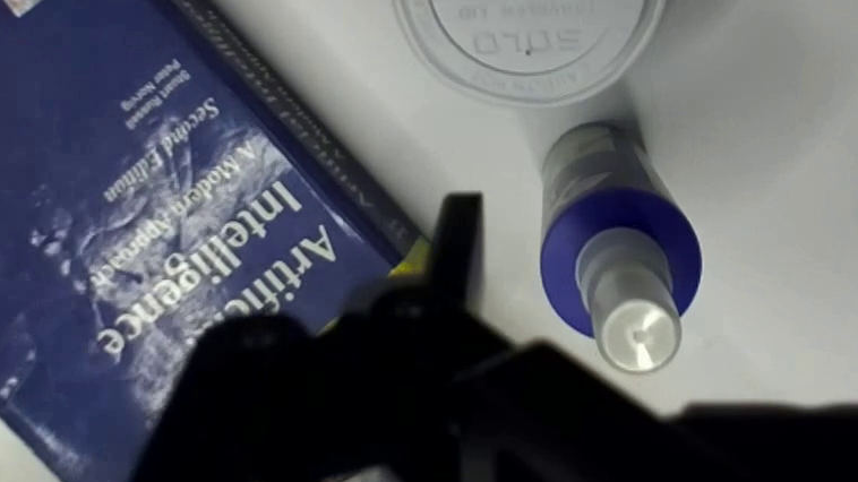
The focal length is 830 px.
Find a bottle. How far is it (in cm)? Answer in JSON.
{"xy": [619, 241], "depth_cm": 23.3}
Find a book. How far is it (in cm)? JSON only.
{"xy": [92, 192], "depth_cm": 34.7}
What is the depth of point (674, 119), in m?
0.393
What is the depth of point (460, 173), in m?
0.392
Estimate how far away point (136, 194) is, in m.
0.346
